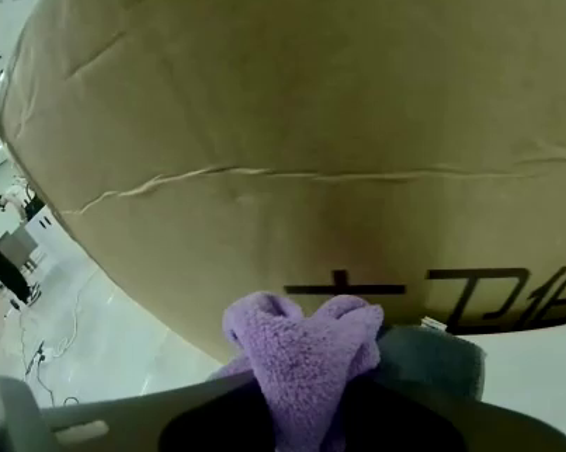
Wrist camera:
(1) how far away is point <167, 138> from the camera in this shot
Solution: 8.9 centimetres
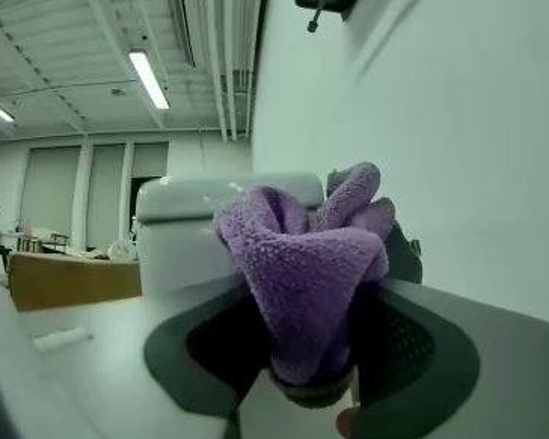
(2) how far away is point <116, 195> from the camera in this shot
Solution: 399.4 centimetres
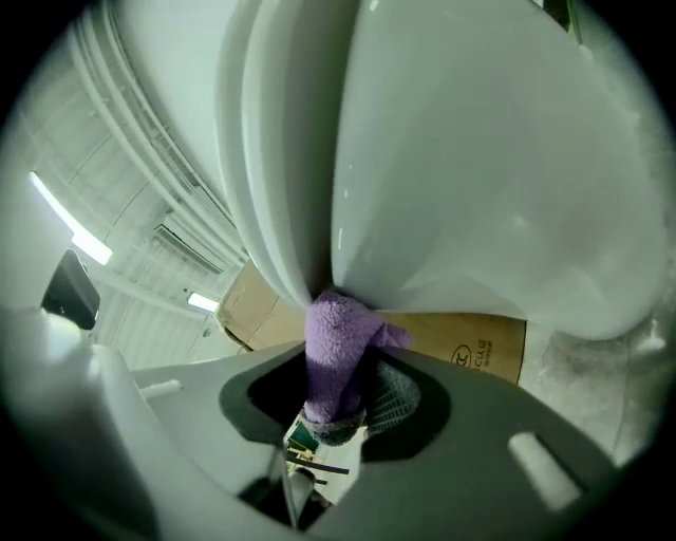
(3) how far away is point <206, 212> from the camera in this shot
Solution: 172.0 centimetres
